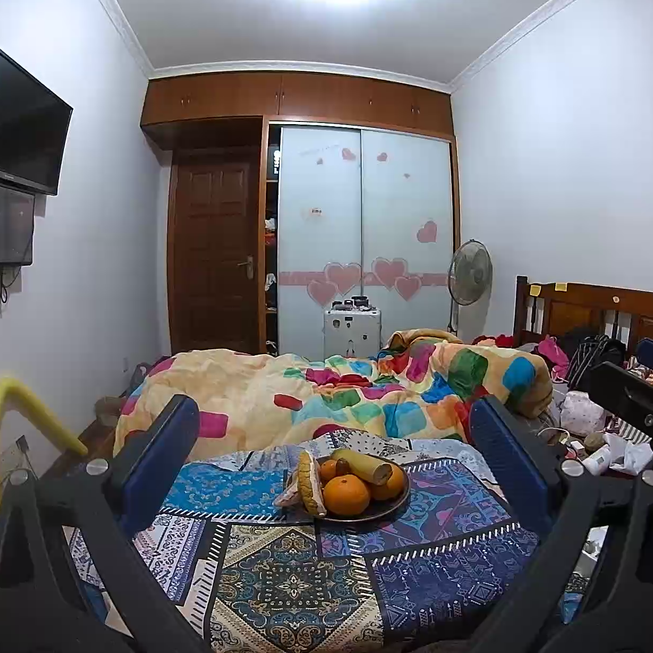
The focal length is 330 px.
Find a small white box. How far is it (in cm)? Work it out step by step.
Location: (352, 328)
Endpoints: (324, 332), (381, 332)
Apparent size = 381 - 324 = 57 px
Physical size ≈ 35.8 cm
Distance = focal length × physical size / apparent size = 330 × 35.8 / 57 = 207.3 cm
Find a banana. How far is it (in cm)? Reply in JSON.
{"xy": [361, 465], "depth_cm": 42.7}
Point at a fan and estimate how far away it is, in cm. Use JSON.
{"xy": [471, 272], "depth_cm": 197.4}
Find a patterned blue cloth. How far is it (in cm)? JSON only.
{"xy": [282, 563], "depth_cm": 30.6}
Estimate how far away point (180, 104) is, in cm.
198.9
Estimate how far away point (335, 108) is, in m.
2.200
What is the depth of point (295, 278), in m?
2.343
